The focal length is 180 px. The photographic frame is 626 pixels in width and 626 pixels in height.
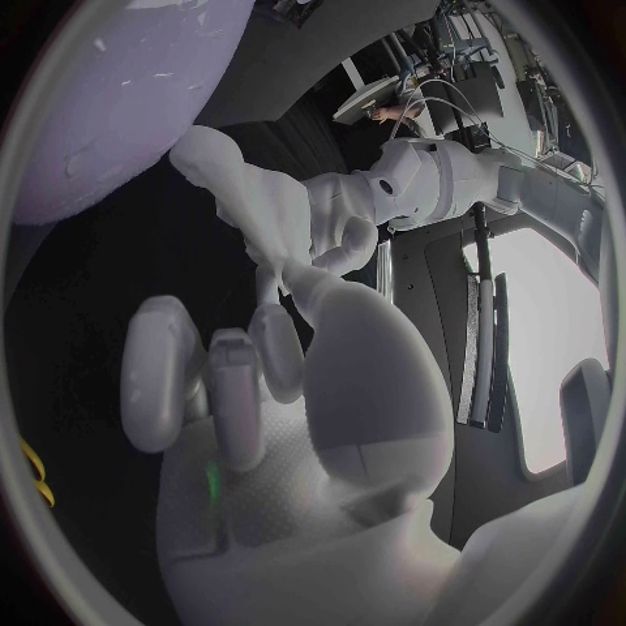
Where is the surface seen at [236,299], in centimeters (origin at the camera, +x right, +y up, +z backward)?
(-28.1, 4.0, -66.3)

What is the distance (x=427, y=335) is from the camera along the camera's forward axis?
145.4 centimetres

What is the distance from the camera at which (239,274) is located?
2.239 feet

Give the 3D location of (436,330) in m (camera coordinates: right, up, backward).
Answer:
(1.216, -0.141, -1.412)

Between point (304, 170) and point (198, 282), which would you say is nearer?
point (198, 282)

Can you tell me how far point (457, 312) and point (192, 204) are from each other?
204.4 centimetres

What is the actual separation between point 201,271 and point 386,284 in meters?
2.244

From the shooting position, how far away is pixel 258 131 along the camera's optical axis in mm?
847

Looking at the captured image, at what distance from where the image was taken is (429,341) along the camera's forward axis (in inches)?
55.30

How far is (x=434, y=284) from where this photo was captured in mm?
1681

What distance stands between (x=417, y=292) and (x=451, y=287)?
0.401 metres

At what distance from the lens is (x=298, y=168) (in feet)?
3.706

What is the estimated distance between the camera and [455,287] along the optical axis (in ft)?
4.775

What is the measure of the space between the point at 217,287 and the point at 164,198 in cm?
32.9

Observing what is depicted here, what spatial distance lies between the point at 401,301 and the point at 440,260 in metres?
0.685

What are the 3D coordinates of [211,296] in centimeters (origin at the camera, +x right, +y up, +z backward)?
(-34.4, 4.4, -57.5)

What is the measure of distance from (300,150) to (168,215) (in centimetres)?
116.3

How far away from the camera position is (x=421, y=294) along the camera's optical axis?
175.5cm

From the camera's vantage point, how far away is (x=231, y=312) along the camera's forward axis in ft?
2.090
